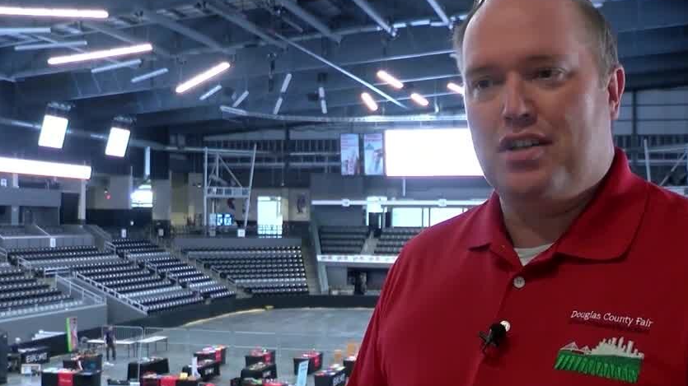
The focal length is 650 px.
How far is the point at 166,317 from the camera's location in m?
20.6

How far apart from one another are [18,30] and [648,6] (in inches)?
467

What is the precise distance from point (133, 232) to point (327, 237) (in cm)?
841

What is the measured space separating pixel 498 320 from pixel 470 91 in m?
0.37

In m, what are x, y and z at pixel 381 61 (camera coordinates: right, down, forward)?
(1.02, -3.54, 17.64)

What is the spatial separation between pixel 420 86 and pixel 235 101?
612 cm

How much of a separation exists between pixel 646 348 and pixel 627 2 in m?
14.2

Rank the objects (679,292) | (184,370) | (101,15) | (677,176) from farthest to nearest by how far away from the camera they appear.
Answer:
1. (677,176)
2. (184,370)
3. (101,15)
4. (679,292)

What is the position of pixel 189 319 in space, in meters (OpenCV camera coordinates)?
(-5.12, 4.20, 21.66)

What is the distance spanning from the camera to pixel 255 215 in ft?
104

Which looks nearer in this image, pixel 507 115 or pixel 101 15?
pixel 507 115

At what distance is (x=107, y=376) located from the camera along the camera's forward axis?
48.8ft

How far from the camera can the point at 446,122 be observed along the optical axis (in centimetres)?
2453

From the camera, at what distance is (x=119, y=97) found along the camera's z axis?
22.2 meters

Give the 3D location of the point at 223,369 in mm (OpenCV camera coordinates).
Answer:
(-2871, 4237, 15624)

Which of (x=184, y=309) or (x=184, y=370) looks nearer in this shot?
(x=184, y=370)

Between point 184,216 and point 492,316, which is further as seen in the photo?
point 184,216

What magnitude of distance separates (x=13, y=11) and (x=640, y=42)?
14.3 metres

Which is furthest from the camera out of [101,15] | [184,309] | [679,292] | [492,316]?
[184,309]

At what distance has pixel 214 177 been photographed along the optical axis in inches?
1167

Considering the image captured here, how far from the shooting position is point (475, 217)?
49.8 inches

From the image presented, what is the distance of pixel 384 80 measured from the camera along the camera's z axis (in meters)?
17.3

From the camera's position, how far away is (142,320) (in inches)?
782
